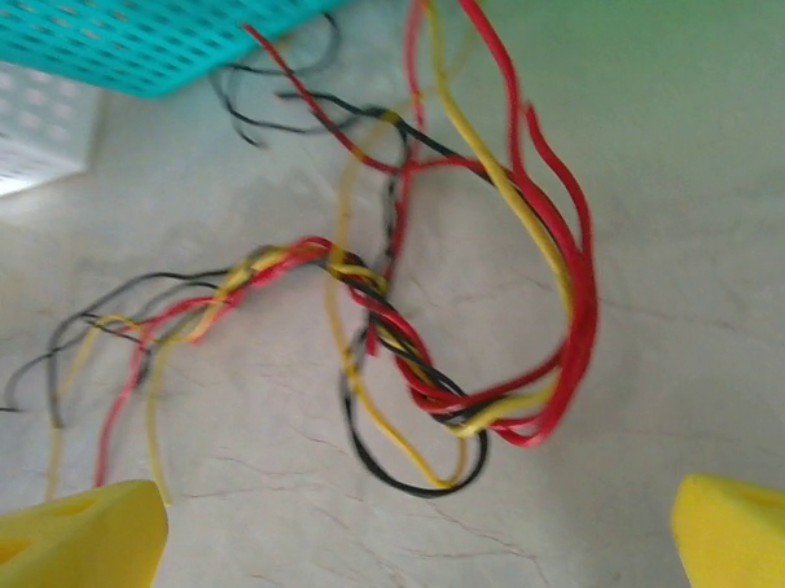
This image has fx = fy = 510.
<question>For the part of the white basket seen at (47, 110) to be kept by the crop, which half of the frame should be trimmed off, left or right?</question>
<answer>Right.</answer>
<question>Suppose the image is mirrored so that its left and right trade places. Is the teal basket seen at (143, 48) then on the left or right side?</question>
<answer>Right.</answer>
